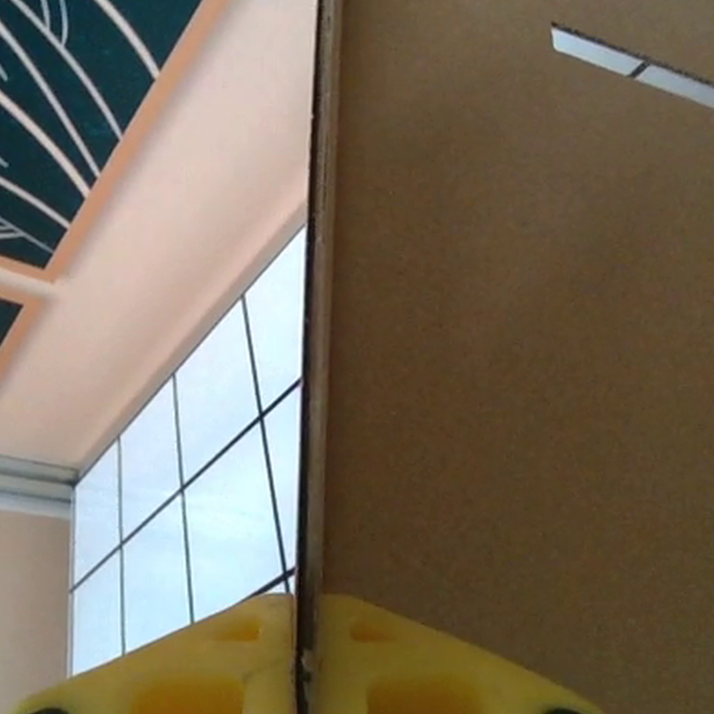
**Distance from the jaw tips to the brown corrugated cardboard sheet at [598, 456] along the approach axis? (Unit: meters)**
About 0.051 m.

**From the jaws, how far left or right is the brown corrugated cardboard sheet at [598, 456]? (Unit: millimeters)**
Right: 60 mm.

